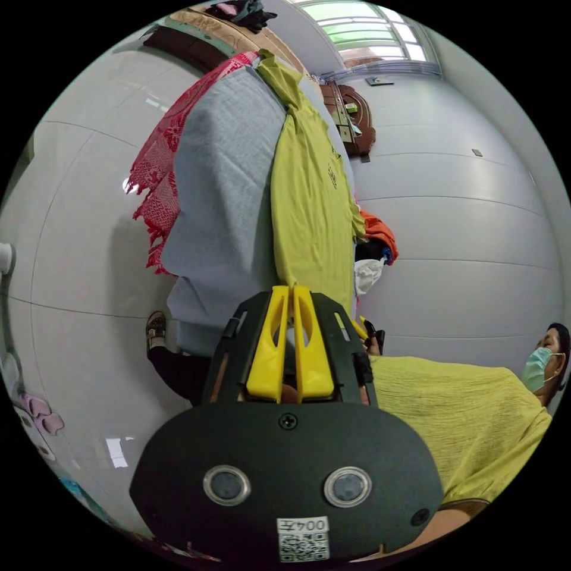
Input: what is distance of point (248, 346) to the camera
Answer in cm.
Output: 7.6 centimeters
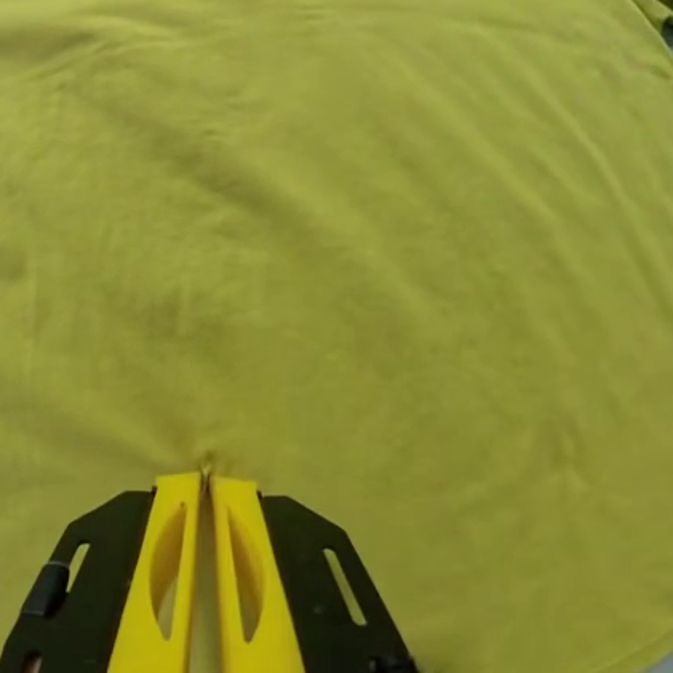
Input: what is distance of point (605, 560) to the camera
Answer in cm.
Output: 17.3 centimeters
